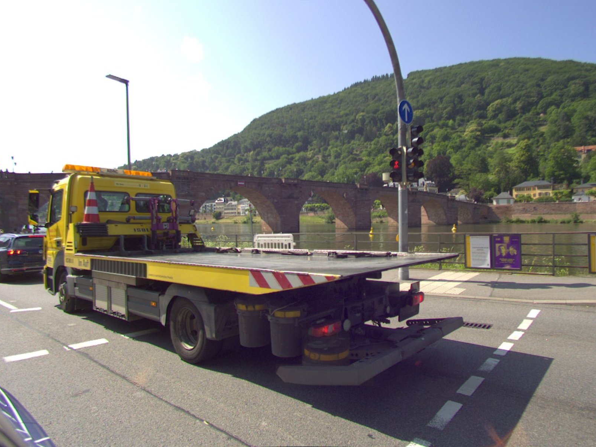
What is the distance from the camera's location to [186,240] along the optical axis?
7.41 meters

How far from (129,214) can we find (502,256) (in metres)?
8.90

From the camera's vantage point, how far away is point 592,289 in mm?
7003

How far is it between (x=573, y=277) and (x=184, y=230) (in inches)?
336

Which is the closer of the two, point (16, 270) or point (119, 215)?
point (119, 215)

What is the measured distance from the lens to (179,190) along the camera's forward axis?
797 cm

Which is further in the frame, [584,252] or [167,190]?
[584,252]

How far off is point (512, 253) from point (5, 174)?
66.6 meters

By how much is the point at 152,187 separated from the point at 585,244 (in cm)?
992

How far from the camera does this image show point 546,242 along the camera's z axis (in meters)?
9.03

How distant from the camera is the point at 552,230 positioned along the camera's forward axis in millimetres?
8921

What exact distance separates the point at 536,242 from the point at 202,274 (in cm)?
804

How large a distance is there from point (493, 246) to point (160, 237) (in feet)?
26.8

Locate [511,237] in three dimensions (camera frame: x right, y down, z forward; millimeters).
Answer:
(5472, 354, 9400)

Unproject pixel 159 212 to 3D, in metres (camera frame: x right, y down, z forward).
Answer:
(-2.81, -0.22, 7.62)

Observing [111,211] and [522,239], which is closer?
[111,211]

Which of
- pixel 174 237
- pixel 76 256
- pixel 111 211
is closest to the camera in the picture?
pixel 76 256

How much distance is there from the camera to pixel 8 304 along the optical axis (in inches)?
306

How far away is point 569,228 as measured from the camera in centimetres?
874

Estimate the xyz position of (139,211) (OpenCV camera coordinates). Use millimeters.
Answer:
(-3081, -223, 7314)

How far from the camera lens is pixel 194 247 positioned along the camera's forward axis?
765 cm

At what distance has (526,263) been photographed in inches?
362

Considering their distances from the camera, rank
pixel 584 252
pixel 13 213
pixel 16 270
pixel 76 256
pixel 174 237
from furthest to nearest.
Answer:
1. pixel 13 213
2. pixel 16 270
3. pixel 584 252
4. pixel 174 237
5. pixel 76 256
